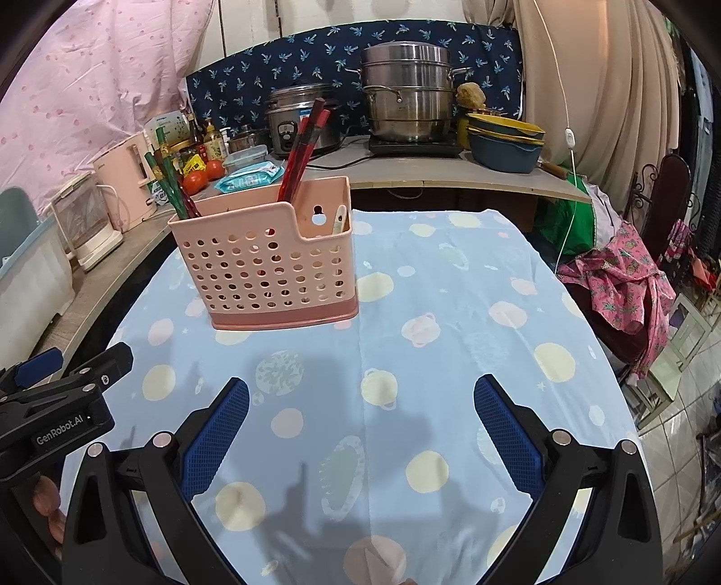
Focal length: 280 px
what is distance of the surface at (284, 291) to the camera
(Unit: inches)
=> About 11.4 inches.
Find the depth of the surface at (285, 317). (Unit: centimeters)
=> The depth is 30.6 centimeters.
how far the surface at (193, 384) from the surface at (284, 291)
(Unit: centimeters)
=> It's about 14.7 centimeters.
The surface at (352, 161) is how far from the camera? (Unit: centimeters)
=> Roughly 73.7 centimeters from the viewpoint.
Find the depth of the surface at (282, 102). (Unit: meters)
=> Around 0.709 meters.
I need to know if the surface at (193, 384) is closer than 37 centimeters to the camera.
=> Yes
